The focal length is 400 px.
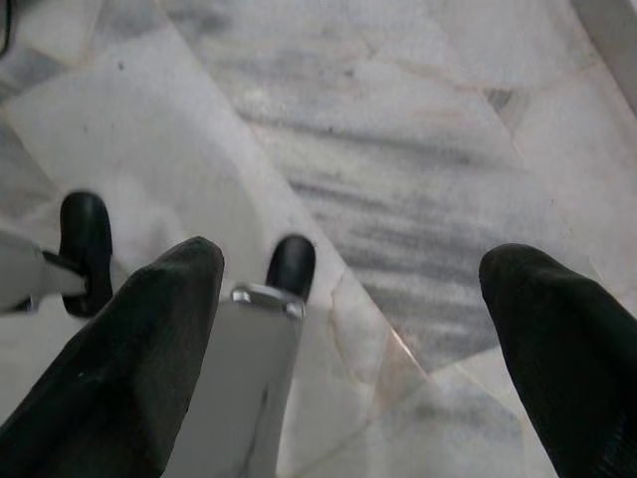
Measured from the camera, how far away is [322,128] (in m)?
0.61

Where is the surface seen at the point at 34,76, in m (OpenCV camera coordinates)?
(-0.421, -0.235, 0.590)

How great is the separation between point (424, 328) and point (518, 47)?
1.486 ft

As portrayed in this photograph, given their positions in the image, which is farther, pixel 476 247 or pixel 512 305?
pixel 476 247

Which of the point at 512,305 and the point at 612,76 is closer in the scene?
the point at 512,305

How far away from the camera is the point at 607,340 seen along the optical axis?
61 millimetres

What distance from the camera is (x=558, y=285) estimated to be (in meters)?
0.07

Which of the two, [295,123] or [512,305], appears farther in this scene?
[295,123]

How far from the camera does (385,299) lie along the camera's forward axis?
62.9 centimetres

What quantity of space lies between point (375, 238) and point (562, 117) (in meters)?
0.34

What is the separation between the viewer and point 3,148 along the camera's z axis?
595mm

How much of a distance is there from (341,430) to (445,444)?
0.17 m

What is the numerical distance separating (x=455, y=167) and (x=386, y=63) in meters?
0.19

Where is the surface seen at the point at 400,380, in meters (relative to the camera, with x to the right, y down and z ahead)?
(0.127, 0.229, 0.637)

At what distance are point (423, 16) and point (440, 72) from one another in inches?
3.38

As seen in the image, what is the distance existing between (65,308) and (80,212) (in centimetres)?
15.3

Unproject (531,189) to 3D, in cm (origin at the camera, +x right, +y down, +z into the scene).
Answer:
(33.0, -7.2, 62.7)

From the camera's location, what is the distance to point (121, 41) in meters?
0.59

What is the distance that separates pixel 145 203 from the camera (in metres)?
0.61

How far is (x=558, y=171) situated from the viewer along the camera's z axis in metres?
0.63

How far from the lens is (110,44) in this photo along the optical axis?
0.59 m
